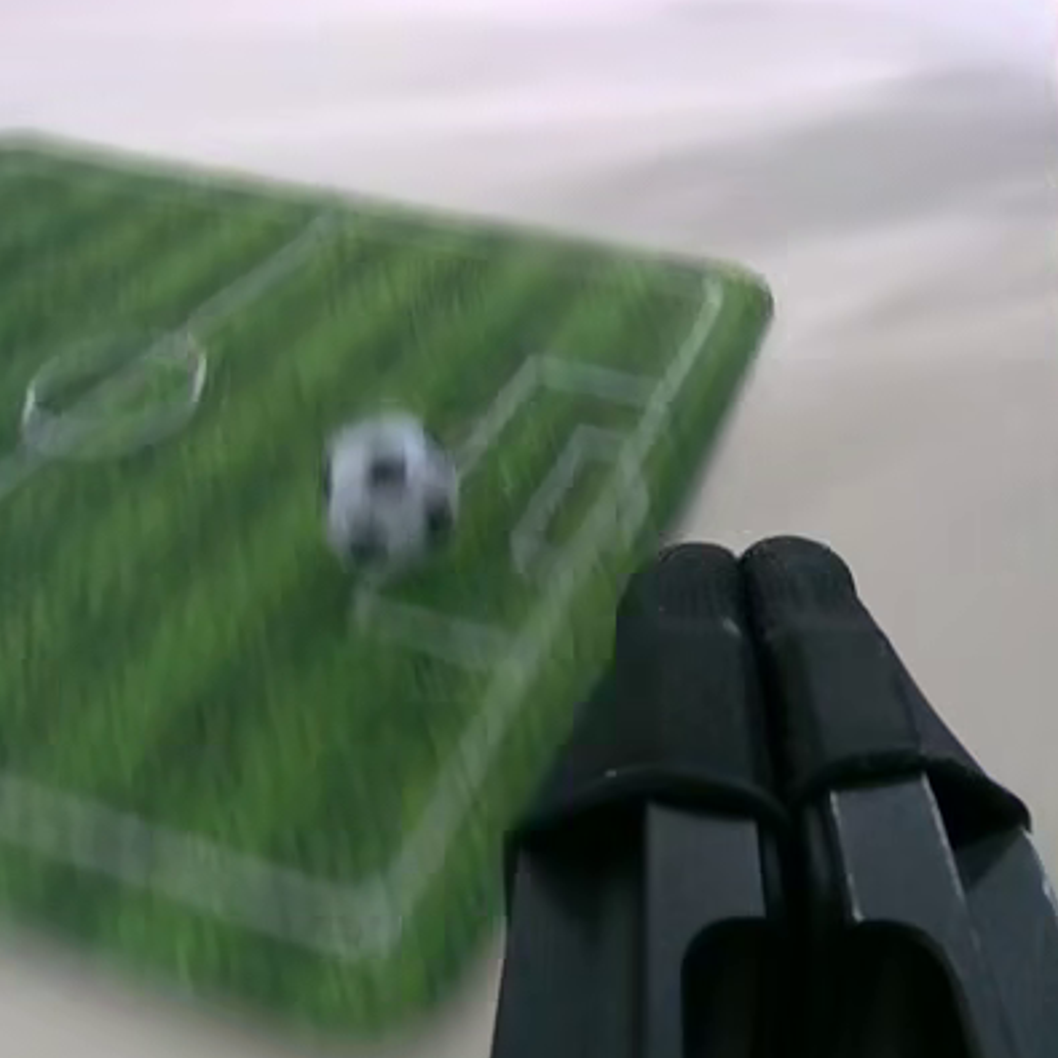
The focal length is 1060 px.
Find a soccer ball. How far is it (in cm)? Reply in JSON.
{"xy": [387, 470], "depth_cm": 17.6}
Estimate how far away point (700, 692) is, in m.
0.07
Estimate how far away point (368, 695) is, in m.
0.15
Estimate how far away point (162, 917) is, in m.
0.13
